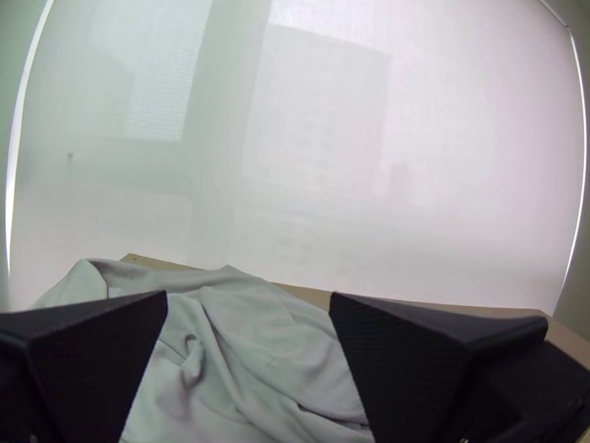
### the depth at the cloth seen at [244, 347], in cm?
Maybe 32.3 cm.

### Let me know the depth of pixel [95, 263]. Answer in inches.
Depth: 13.5 in.

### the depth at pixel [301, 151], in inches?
Around 22.2 in.

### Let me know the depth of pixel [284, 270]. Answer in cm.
Somewhere near 59.3 cm.

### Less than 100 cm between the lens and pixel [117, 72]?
yes

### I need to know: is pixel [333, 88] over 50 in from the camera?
no

